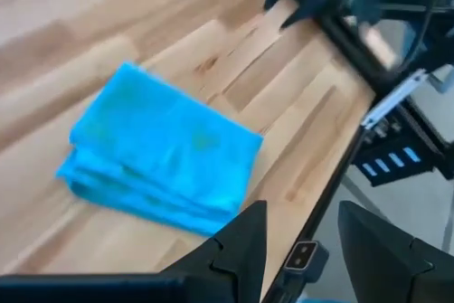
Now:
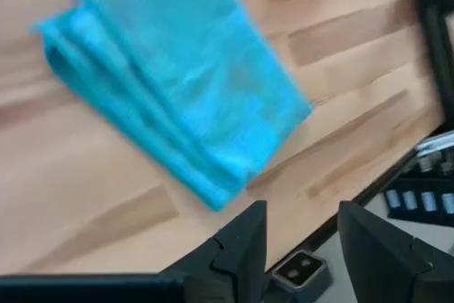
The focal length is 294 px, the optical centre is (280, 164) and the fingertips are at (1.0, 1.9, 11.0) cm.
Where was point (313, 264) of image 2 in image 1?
[309, 248]
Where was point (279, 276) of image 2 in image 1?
[289, 267]
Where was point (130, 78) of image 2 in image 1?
[128, 177]
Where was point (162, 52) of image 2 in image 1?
[140, 150]
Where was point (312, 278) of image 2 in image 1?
[311, 257]
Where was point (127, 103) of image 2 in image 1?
[133, 194]
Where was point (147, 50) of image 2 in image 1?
[131, 154]
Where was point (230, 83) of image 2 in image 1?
[195, 149]
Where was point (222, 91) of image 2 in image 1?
[192, 157]
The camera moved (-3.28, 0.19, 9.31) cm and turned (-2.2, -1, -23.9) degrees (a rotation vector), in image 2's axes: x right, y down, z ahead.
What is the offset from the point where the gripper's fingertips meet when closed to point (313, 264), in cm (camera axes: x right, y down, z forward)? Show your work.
Match in image 1: (309, 248)
Lens distortion: small
Corrected for the turn = (309, 248) rotated by (2.2, 1, 23.9) degrees = (280, 242)
Disparity in x = 280 - 313 = -33 px
Pixels from centre = 280 - 280 = 0 px
Depth = (focal length * move right - pixels from centre * move ahead) / disparity = (294 * (-3.28) - 0 * 9.31) / (-33) = (-964.32 - 0) / (-33) = -964.32 / (-33) = 29.2 cm
Right of the camera = (x - centre x) * depth / focal length = (313 - 280) * 29.2 / 294 = 3.3 cm
Down from the camera = (y - centre y) * depth / focal length = (264 - 164) * 29.2 / 294 = 9.9 cm
From the fingertips = (right, down, depth) - fingertips = (3.3, 9.9, 29.2) - (1.0, 1.9, 11.0) = (2.3, 8.0, 18.2) cm
Between the fingers? no
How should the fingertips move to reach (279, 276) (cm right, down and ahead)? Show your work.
Match in image 1: (289, 267)
Lens distortion: small
Corrected for the turn = (289, 267) rotated by (2.2, 1, 23.9) degrees = (254, 251)
Disparity in x = 254 - 279 = -25 px
Pixels from centre = 254 - 280 = -26 px
Depth = (focal length * move right - pixels from centre * move ahead) / disparity = (294 * (-3.28) - (-26) * 9.31) / (-25) = (-964.32 - (-242.06)) / (-25) = -722.26 / (-25) = 28.9 cm
Right of the camera = (x - centre x) * depth / focal length = (279 - 280) * 28.9 / 294 = -0.1 cm
Down from the camera = (y - centre y) * depth / focal length = (276 - 164) * 28.9 / 294 = 11.0 cm
From the fingertips = (right, down, depth) - fingertips = (-0.1, 11.0, 28.9) - (1.0, 1.9, 11.0) = (-1.1, 9.1, 17.9) cm
Between the fingers? no
